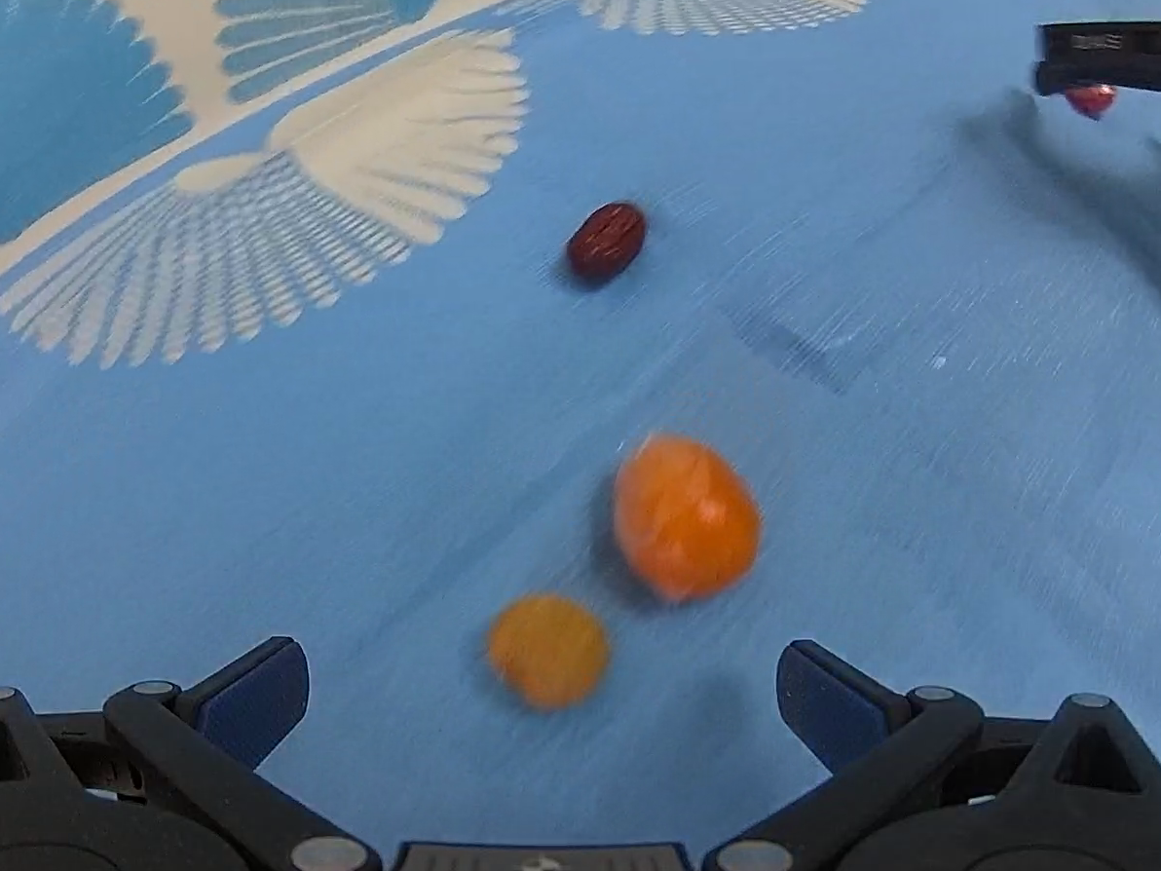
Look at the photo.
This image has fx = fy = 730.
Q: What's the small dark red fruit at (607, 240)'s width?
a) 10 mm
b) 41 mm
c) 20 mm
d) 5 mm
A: c) 20 mm
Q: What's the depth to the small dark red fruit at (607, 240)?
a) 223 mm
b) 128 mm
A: a) 223 mm
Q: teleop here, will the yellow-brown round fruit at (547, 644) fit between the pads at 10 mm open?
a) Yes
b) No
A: b) No
